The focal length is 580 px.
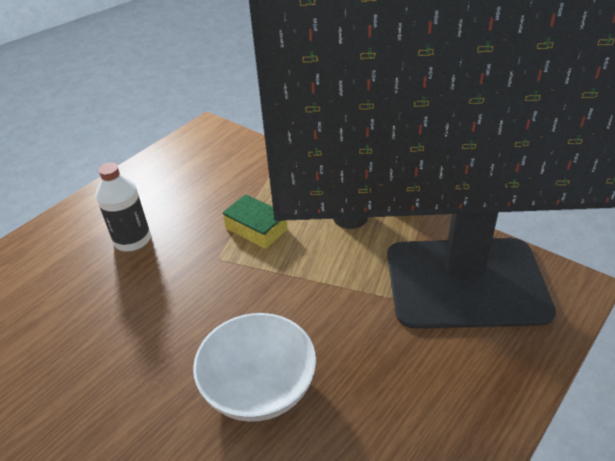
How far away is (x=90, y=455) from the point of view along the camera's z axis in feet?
2.293

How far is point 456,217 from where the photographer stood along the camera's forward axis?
79.8 cm

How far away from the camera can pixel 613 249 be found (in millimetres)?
2117

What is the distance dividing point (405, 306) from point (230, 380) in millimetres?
267

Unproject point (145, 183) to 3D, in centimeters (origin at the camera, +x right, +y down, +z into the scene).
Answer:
(-30.9, -8.9, 110.1)

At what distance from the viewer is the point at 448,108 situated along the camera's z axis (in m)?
0.673

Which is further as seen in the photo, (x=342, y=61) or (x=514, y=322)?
(x=514, y=322)

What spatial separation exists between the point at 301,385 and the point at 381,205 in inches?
10.02

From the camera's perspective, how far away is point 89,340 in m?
0.829

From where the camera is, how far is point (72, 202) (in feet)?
3.514

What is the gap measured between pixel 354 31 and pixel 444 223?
17.85 inches

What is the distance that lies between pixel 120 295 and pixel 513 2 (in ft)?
2.187

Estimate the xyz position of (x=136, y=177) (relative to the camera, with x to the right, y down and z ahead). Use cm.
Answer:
(-33.1, -10.4, 111.9)

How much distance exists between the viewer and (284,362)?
2.549 feet

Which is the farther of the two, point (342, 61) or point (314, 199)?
point (314, 199)

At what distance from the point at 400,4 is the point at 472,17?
76mm

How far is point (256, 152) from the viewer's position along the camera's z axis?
45.69 inches

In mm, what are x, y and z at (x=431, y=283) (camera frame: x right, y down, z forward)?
(183, 79, 866)

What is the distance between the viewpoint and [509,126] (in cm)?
69.0

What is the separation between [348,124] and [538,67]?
214mm
